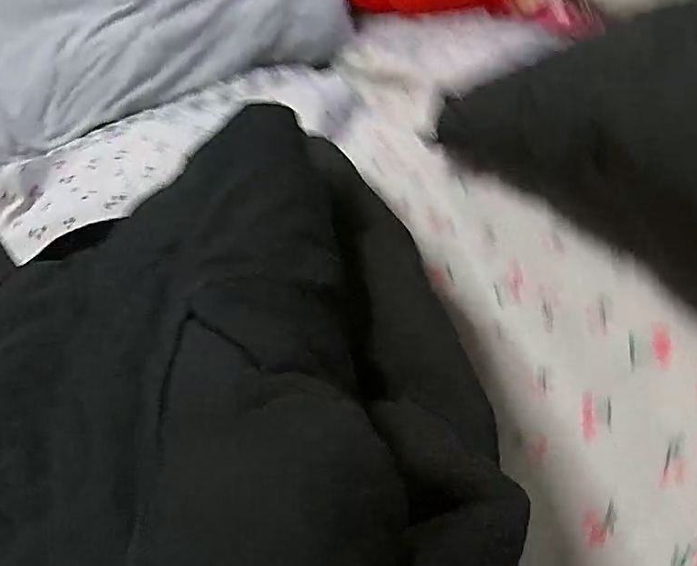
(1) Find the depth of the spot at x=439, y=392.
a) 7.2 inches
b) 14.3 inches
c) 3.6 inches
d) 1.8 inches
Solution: a
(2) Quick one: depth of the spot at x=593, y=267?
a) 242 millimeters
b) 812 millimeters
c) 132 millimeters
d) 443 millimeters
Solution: a
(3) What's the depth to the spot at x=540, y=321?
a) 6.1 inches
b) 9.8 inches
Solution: b
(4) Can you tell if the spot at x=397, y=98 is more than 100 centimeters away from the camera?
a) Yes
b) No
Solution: b
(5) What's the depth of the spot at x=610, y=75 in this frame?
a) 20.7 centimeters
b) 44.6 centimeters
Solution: a
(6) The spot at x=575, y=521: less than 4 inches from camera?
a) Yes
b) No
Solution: b
